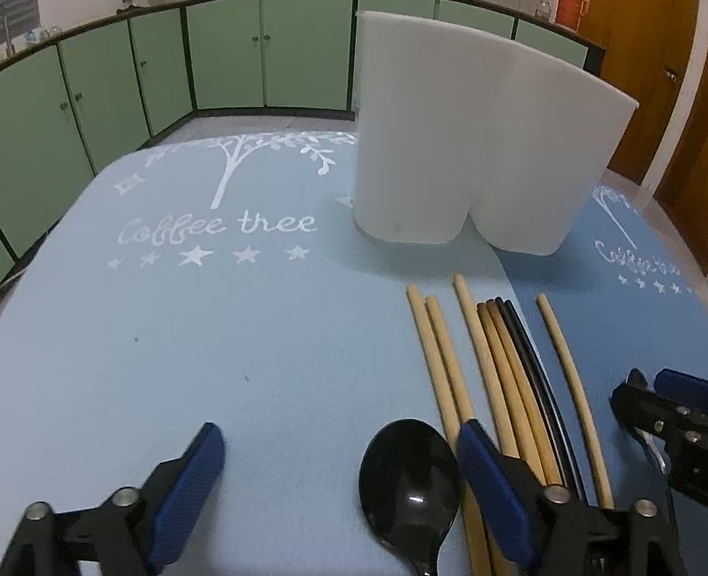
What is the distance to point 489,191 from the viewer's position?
19.0 cm

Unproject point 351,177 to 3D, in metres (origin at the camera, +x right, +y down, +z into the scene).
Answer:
(-0.002, -0.081, 0.243)

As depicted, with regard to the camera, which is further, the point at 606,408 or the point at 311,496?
the point at 606,408

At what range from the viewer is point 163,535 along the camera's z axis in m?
0.056

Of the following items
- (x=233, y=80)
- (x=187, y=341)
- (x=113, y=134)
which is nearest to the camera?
(x=187, y=341)

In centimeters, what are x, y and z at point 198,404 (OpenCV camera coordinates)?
(-6.2, 4.5, 12.2)

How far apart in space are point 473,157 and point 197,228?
0.161 metres

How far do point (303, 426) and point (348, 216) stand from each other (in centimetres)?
13.2

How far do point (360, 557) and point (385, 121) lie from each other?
175mm

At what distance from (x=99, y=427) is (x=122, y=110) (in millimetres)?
1682

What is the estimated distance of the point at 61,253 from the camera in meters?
0.179

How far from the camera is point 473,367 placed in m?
0.144

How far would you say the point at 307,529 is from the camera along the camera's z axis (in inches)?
3.71

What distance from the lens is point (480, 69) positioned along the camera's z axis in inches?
4.67

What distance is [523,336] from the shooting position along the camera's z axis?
15.5 cm

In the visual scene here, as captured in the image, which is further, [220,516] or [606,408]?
[606,408]

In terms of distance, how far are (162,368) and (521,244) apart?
211 millimetres

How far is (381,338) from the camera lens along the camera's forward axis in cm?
15.1

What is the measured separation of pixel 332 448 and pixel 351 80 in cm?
182.3

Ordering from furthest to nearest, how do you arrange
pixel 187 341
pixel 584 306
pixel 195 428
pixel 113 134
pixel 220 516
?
pixel 113 134 → pixel 584 306 → pixel 187 341 → pixel 195 428 → pixel 220 516

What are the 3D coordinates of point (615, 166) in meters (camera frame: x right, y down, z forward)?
(1.906, -0.961, 1.890)

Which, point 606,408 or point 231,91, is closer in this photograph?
point 606,408

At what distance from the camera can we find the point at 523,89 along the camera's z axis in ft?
0.419
